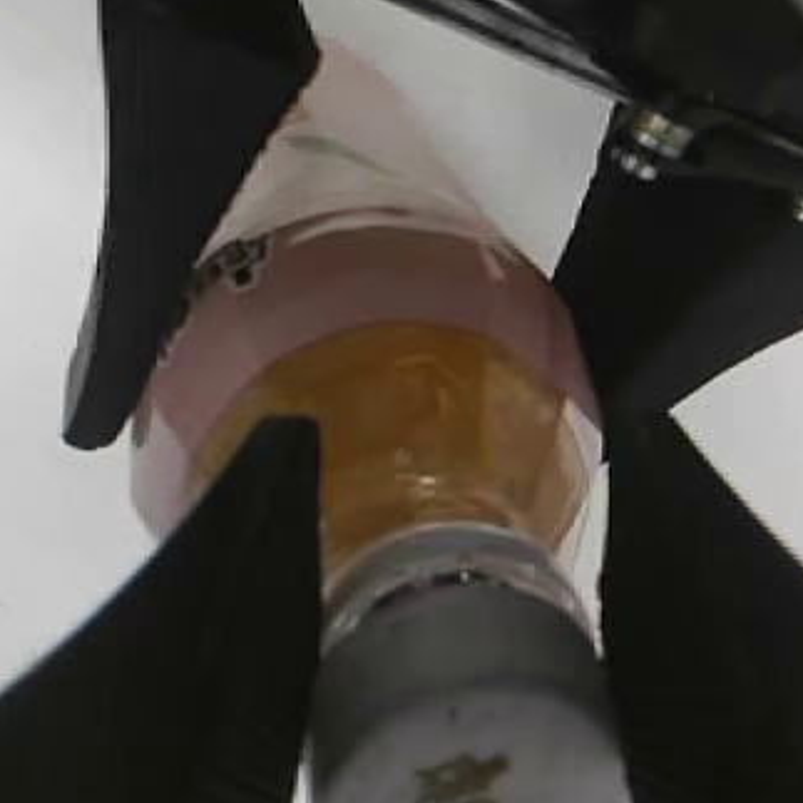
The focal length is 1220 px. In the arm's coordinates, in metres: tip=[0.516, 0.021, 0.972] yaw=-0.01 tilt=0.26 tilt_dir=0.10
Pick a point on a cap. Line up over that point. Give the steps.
Cap: pixel (463, 769)
Where the gripper would land: (468, 519)
Gap right in the picture ~ -0.008 m
Gap up in the picture ~ -0.005 m
Picture right, in the arm's axes = (cos(yaw), sin(yaw)) = (cos(-0.01), sin(-0.01)) = (1.000, -0.010)
Picture up, in the arm's axes = (-sin(yaw), cos(yaw)) = (0.010, 1.000)
Move = gap right * picture right + gap up * picture up = -0.008 * (1.000, -0.010) + (-0.005) * (0.010, 1.000) = (-0.008, -0.005) m
New position = tip + move = (0.516, 0.021) + (-0.008, -0.005) = (0.508, 0.016) m
Distance to move = sqrt((-0.008)**2 + (-0.005)**2) = 0.009 m
Lined up already (within 0.02 m)? 0.009 < 0.02, so yes
